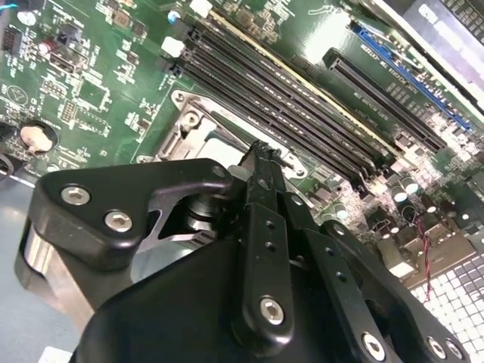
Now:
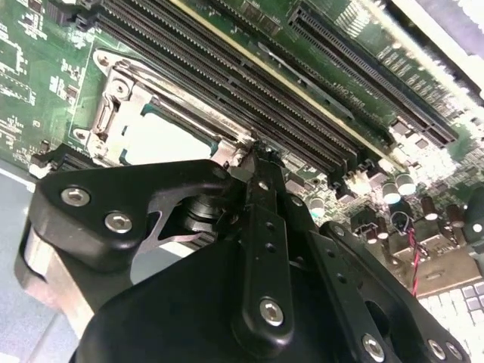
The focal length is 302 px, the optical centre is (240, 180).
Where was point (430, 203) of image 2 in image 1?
[429, 199]
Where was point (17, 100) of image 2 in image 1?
[91, 134]
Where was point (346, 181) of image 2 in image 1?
[368, 184]
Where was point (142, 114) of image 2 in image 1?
[205, 140]
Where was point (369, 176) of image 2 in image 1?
[386, 178]
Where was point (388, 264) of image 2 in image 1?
[399, 255]
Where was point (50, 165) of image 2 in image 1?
hidden
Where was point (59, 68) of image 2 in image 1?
[138, 105]
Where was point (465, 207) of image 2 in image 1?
[453, 202]
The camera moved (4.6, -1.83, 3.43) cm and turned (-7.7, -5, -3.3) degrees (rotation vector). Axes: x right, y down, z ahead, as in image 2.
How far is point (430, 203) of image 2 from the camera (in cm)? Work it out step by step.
In image 1: (429, 199)
Lens distortion: small
With the camera's turn undone = (429, 199) rotated by (7.7, 5, 3.3) degrees = (467, 171)
Disparity in x = 467 - 430 = 37 px
Pixels from centre = 467 - 240 = 227 px
Depth = (focal length · move right - pixels from centre · move ahead) / disparity = (302 · 4.6 - 227 · 3.43) / 37 = (1389.2 - 778.61) / 37 = 610.59 / 37 = 16.5 cm
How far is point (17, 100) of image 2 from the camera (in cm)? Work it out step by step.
In image 1: (91, 134)
Lens distortion: small
With the camera's turn undone = (91, 134) rotated by (7.7, 5, 3.3) degrees = (122, 86)
Disparity in x = 122 - 17 = 105 px
Pixels from centre = 122 - 240 = -118 px
Depth = (focal length · move right - pixels from centre · move ahead) / disparity = (302 · 4.6 - (-118) · 3.43) / 105 = (1389.2 - (-404.74)) / 105 = 1793.94 / 105 = 17.1 cm
